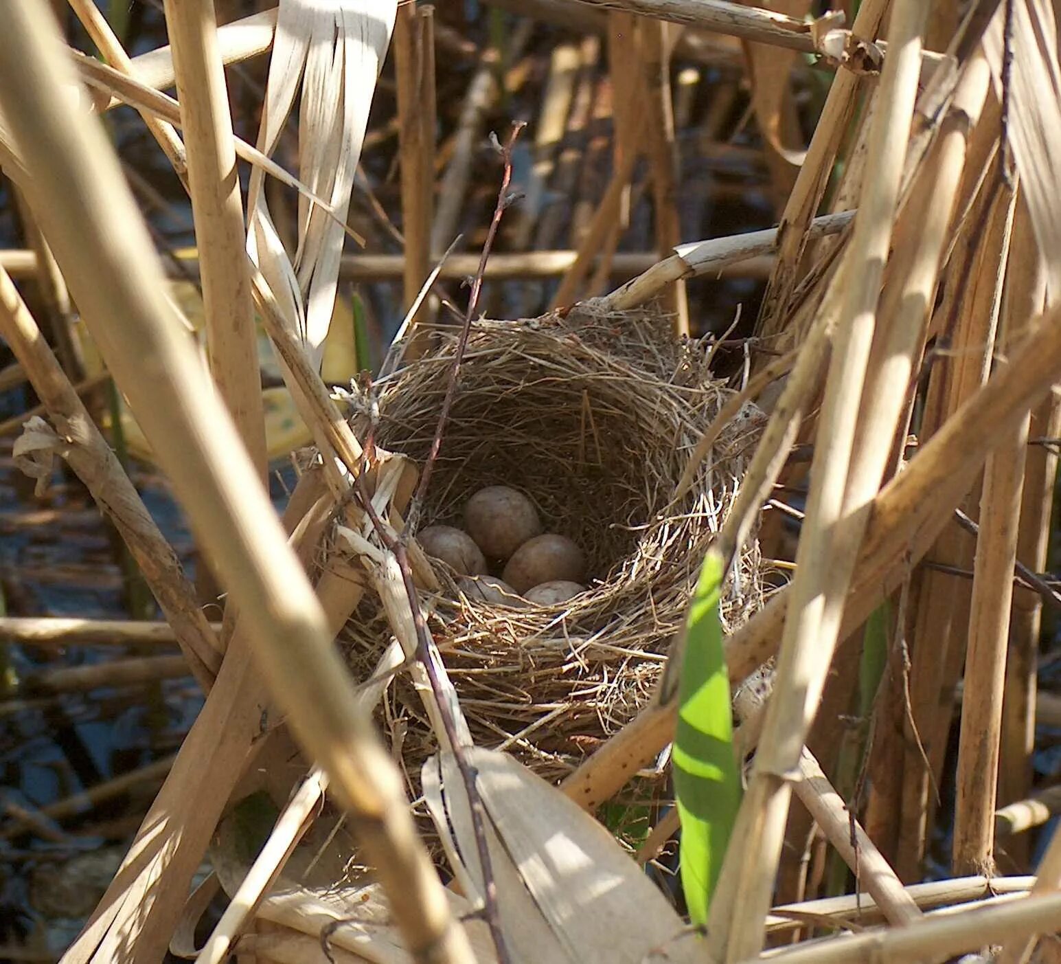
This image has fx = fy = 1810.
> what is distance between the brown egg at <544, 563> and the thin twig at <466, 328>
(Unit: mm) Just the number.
113
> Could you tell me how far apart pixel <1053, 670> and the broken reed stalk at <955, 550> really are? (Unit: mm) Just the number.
187
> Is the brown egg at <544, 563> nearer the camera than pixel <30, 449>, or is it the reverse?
pixel <30, 449>
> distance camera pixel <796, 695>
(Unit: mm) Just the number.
286
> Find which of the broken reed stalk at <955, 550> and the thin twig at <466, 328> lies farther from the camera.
broken reed stalk
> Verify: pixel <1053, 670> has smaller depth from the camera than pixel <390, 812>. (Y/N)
N
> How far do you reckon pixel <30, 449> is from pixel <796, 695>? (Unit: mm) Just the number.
180
